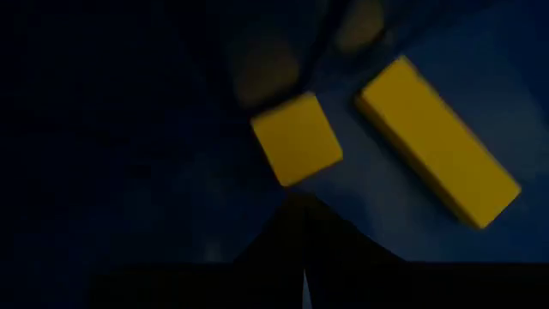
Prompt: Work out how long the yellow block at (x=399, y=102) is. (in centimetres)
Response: 8.5 cm

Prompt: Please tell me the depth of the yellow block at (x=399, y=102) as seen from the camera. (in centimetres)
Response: 13.3 cm

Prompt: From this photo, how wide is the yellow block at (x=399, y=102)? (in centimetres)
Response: 3.1 cm

